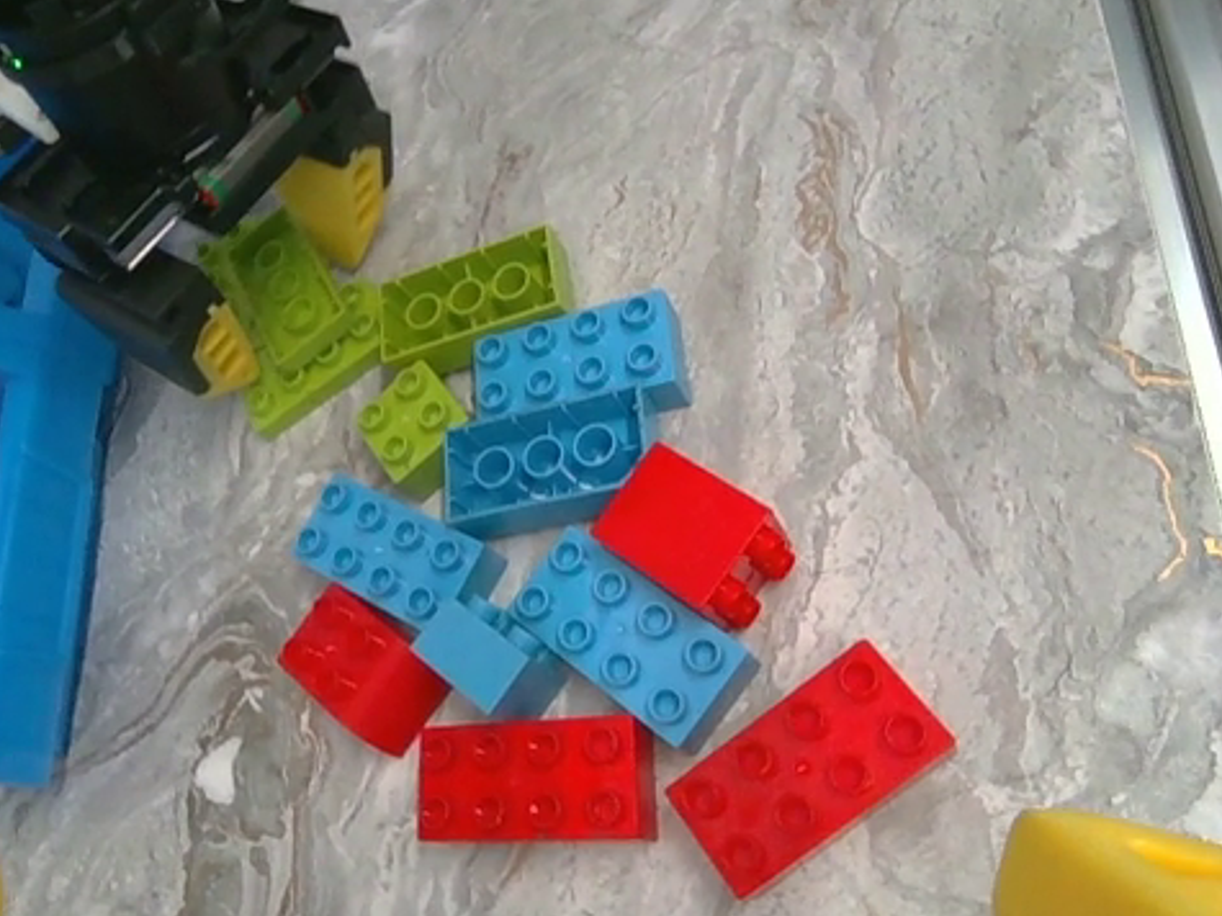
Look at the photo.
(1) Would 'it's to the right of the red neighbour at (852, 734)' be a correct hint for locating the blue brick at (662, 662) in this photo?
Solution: no
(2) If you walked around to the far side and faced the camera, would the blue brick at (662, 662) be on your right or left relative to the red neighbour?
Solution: right
